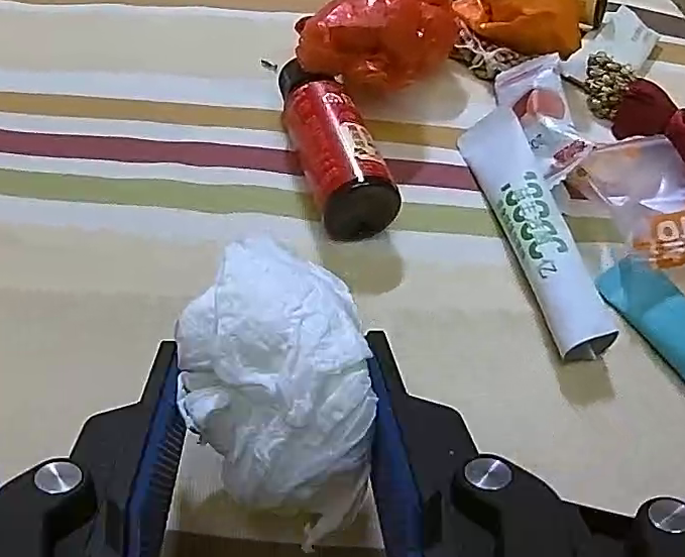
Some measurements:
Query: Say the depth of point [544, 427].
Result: About 15.0 cm
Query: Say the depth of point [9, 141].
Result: About 18.8 cm
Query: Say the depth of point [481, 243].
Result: About 18.7 cm
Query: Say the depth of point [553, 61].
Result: About 21.7 cm
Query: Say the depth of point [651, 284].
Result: About 17.2 cm
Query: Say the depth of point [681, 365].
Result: About 16.0 cm
